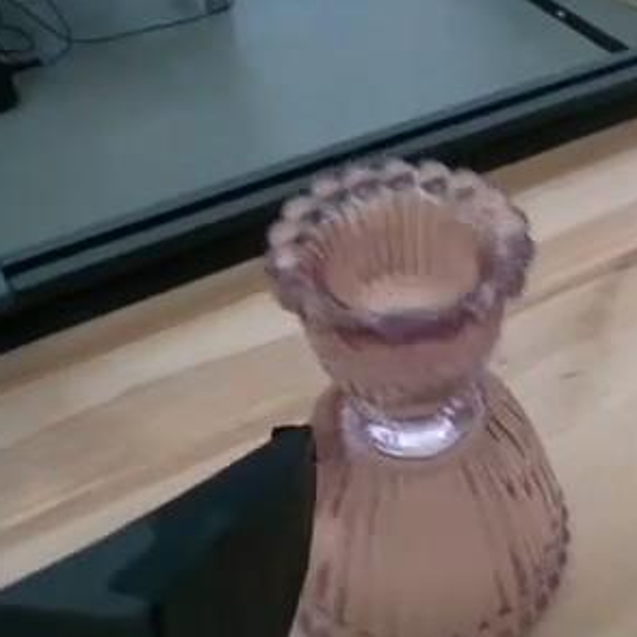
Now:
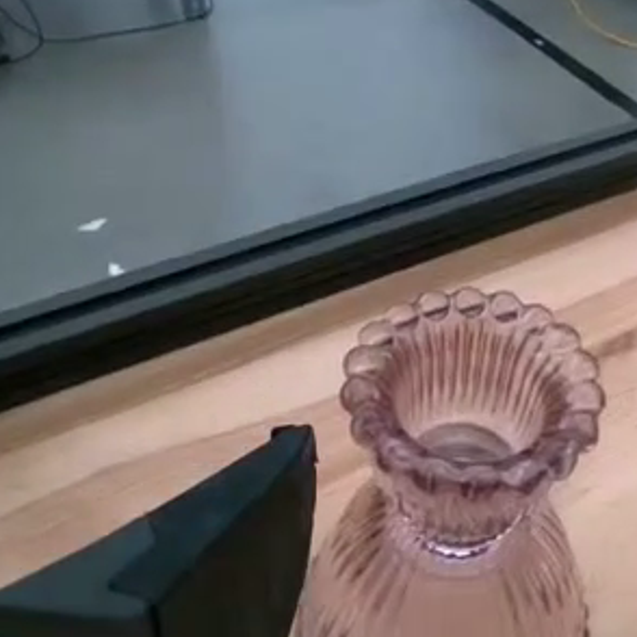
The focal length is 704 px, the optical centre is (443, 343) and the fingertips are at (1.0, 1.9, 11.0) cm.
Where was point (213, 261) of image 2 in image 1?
[231, 191]
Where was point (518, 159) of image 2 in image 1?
[530, 86]
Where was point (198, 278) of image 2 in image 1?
[217, 207]
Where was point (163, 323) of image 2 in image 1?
[185, 253]
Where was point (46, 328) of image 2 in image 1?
[75, 256]
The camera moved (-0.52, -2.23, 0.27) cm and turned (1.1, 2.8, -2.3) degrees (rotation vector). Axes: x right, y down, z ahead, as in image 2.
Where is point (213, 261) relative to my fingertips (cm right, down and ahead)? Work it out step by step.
Match in image 1: (231, 191)
Lens distortion: small
Corrected for the turn = (231, 191) rotated by (-1.1, -2.8, 2.3) degrees = (200, 194)
Disparity in y = 194 − 261 = -67 px
Pixels from centre = 194 − 343 = -149 px
Depth = (focal length × move down − pixels from centre × move ahead) / disparity = (704 × (-2.23) − (-149) × 0.27) / (-67) = (-1569.92 − (-40.23)) / (-67) = -1529.69 / (-67) = 22.8 cm
Right of the camera = (x − centre x) × depth / focal length = (213 − 443) × 22.8 / 704 = -7.4 cm
Down from the camera = (y − centre y) × depth / focal length = (261 − 343) × 22.8 / 704 = -2.7 cm
Offset = (right, down, depth) − fingertips = (-7.4, -2.7, 22.8) − (1.0, 1.9, 11.0) = (-8.4, -4.6, 11.8) cm
Would closing now pinch that exact spot? no
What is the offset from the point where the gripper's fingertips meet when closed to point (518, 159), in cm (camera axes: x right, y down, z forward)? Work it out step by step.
Match in image 1: (530, 86)
Lens distortion: small
Corrected for the turn = (530, 86) rotated by (-1.1, -2.8, 2.3) degrees = (505, 105)
Disparity in y = 105 − 159 = -54 px
Pixels from centre = 105 − 343 = -238 px
Depth = (focal length × move down − pixels from centre × move ahead) / disparity = (704 × (-2.23) − (-238) × 0.27) / (-54) = (-1569.92 − (-64.26)) / (-54) = -1505.66 / (-54) = 27.9 cm
Right of the camera = (x − centre x) × depth / focal length = (518 − 443) × 27.9 / 704 = 3.0 cm
Down from the camera = (y − centre y) × depth / focal length = (159 − 343) × 27.9 / 704 = -7.3 cm
Offset = (right, down, depth) − fingertips = (3.0, -7.3, 27.9) − (1.0, 1.9, 11.0) = (2.0, -9.2, 16.9) cm
Would closing now pinch that exact spot? no
